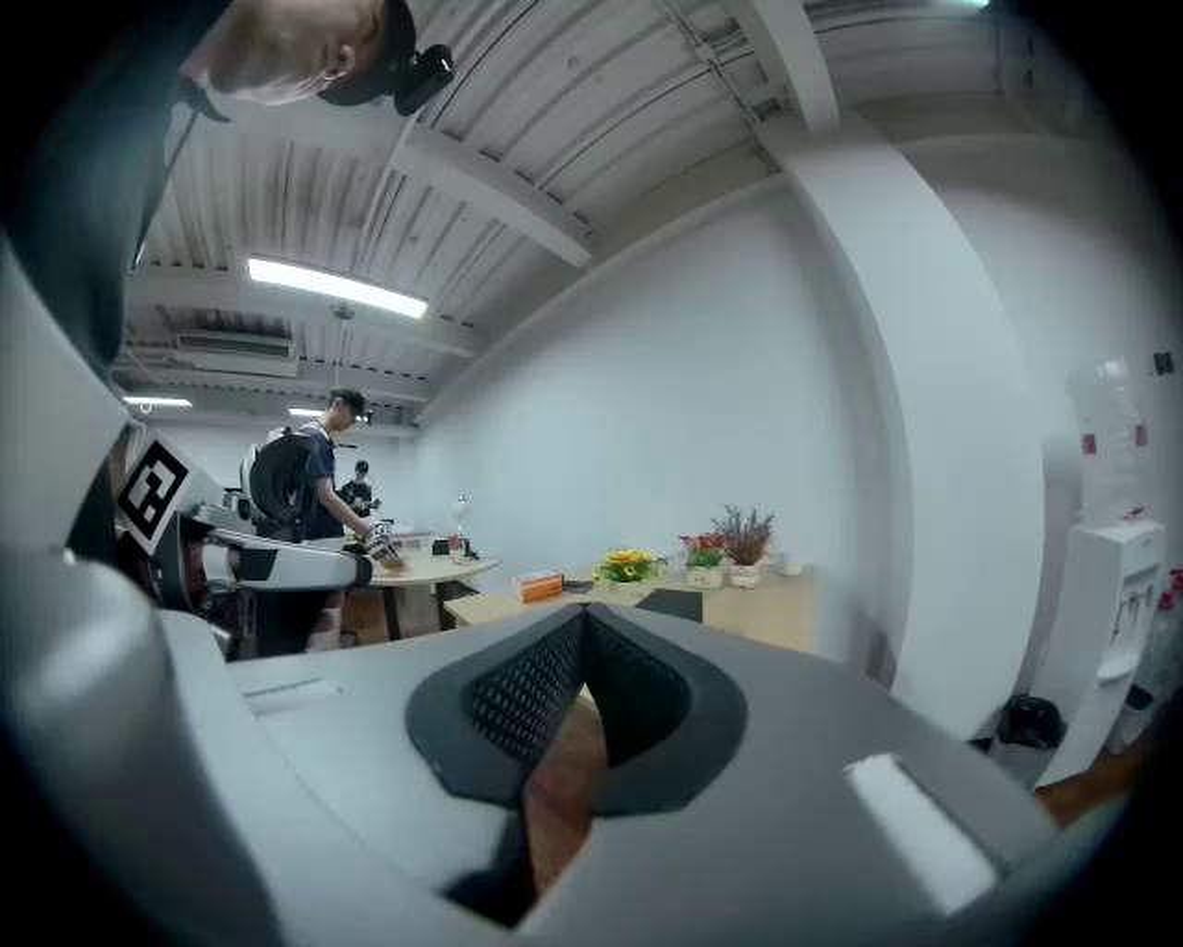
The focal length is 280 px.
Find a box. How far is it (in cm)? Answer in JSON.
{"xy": [531, 587], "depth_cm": 89.8}
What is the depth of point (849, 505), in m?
0.896
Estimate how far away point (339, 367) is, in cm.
276.3
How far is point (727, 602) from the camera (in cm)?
71.6
